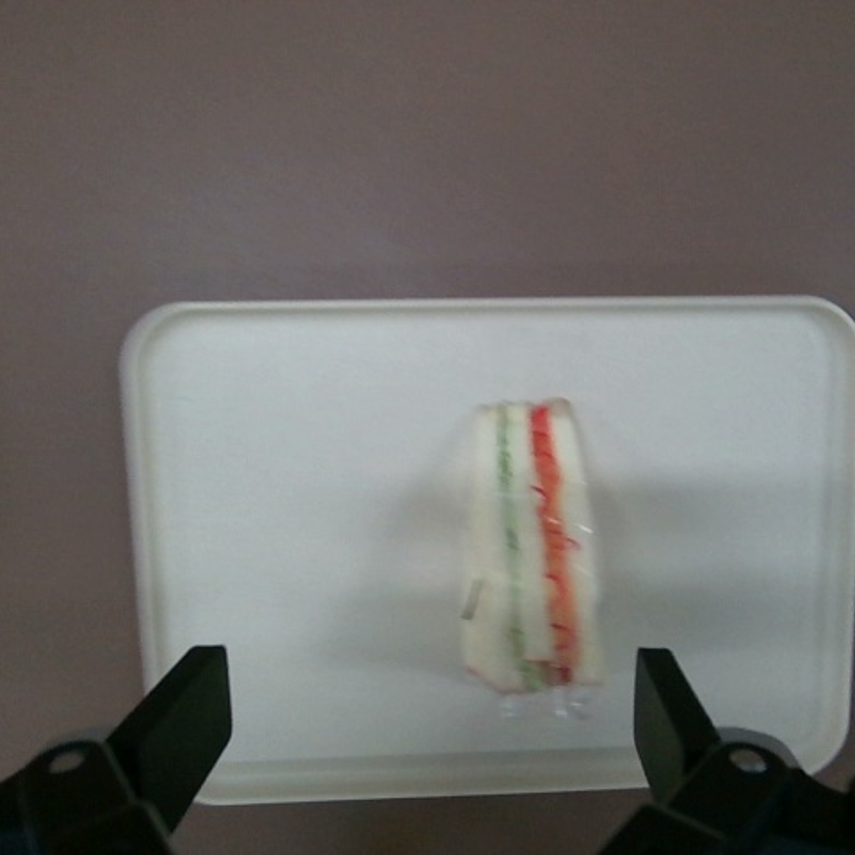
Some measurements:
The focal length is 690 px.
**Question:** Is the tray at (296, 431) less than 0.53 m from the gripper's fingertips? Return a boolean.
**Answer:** true

